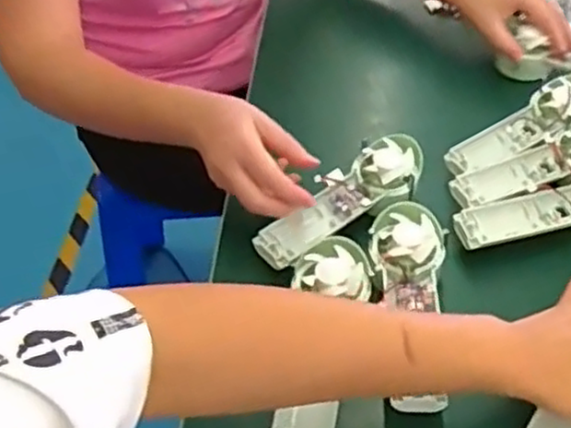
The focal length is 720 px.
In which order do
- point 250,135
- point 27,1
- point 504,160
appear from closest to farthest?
point 250,135 < point 504,160 < point 27,1

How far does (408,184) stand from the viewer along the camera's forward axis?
647 millimetres

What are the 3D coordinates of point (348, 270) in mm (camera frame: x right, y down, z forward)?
(50, 44, 564)

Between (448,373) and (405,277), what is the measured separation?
162 mm

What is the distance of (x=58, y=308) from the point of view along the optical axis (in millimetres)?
377

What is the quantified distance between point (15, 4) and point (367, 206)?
1.439 ft

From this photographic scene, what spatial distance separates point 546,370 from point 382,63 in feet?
2.167

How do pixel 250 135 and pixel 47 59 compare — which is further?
pixel 47 59

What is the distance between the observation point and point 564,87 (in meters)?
0.706

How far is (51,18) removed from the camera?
0.772 meters

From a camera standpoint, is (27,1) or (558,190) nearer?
(558,190)

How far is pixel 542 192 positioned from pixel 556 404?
0.814 ft

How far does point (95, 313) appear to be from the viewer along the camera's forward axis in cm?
37.8

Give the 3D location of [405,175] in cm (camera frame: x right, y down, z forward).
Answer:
(11.0, -3.5, 64.9)

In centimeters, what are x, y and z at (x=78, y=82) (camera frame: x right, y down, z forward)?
(-21.3, -13.6, 76.0)

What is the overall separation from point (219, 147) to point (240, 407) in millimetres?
264

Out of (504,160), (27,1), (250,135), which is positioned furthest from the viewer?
(27,1)

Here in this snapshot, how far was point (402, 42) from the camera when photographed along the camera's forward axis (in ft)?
3.254

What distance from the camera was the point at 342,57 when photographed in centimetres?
103.7

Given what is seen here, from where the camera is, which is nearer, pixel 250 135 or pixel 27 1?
pixel 250 135

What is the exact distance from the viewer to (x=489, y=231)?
2.007 feet

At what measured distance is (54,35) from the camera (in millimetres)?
770

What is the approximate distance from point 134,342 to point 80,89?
452mm
